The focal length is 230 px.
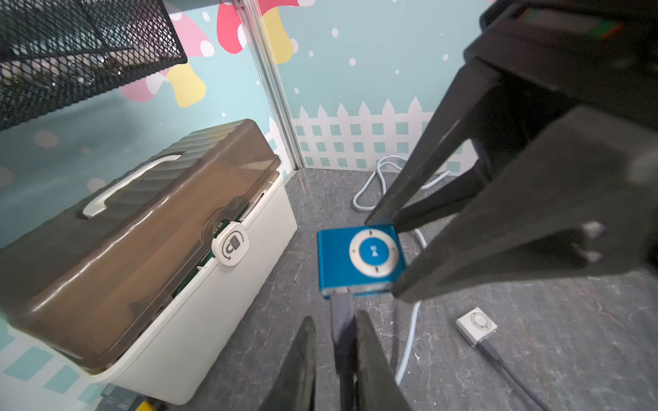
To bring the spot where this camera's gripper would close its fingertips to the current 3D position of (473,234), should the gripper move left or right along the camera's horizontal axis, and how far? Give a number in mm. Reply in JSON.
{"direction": "right", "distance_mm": 43}

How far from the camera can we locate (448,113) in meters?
0.088

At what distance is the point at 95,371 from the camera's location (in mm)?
216

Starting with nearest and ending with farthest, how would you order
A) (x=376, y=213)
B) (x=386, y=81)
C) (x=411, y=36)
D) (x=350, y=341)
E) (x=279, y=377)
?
(x=279, y=377) < (x=350, y=341) < (x=376, y=213) < (x=411, y=36) < (x=386, y=81)

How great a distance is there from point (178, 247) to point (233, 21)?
0.494 metres

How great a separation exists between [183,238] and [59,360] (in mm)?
270

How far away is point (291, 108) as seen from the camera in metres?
0.655

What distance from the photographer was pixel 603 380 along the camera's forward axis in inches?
9.36

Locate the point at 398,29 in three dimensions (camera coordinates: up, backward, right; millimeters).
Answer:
(308, -445, 128)

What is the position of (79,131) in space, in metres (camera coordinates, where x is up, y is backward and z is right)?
(0.088, -0.319, -0.352)

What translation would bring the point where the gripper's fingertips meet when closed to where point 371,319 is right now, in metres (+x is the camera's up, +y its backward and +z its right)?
(-0.111, -0.236, 0.057)

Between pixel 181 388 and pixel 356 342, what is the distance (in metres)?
0.326

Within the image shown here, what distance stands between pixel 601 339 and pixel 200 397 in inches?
19.30

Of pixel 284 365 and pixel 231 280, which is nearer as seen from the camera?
pixel 284 365

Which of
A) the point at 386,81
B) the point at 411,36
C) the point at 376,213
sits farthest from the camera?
the point at 386,81

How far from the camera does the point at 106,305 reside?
212 mm

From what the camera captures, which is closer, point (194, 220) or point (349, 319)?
point (349, 319)

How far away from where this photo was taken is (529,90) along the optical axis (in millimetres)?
70

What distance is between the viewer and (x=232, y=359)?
1.081ft

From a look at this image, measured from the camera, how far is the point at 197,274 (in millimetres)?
279

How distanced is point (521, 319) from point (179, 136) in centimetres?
60.6

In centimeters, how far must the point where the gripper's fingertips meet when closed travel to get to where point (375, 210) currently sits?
5.2

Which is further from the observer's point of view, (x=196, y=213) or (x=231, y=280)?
(x=231, y=280)

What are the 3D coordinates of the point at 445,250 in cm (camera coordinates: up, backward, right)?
(-1.6, -7.7, 3.8)

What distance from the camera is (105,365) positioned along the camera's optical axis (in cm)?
21.4

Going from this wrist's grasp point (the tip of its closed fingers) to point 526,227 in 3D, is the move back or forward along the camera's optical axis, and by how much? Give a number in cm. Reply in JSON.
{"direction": "back", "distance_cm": 3.4}
